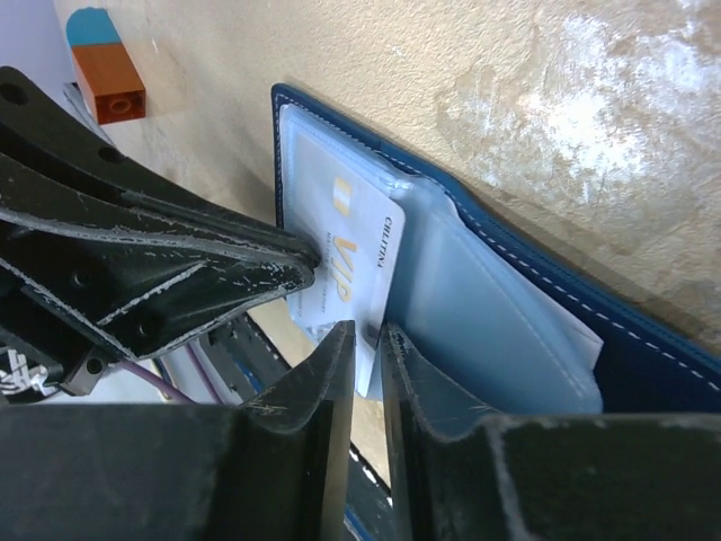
distance from camera to the plastic sleeve at pixel <484, 306> in centimeters? Roughly is fine. Digits only. -> 11
Let me know the depth of the surface at <237, 329>. Give it in centimeters. Roughly is fine. Digits only. -> 32
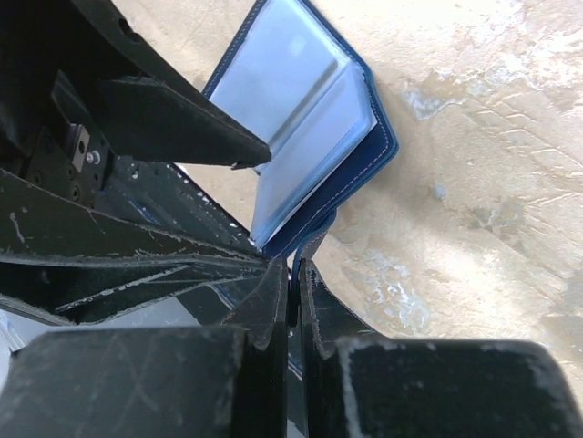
distance from camera to the card holder at pixel <291, 90> in centimeters? Roughly is fine. Digits only. -> 22
Let me know the depth of the surface at <133, 262>. Give it in centimeters. Roughly is fine. Digits only. -> 11
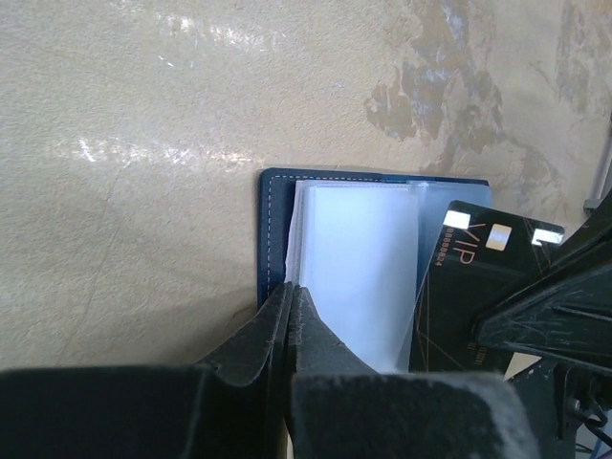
distance from camera to the surface at <175, 321> in centimeters? Roughly is fine. Digits only. -> 13
Let me know the depth of the surface at <440, 297>. Give it in centimeters. Roughly is fine. Digits only. -> 18
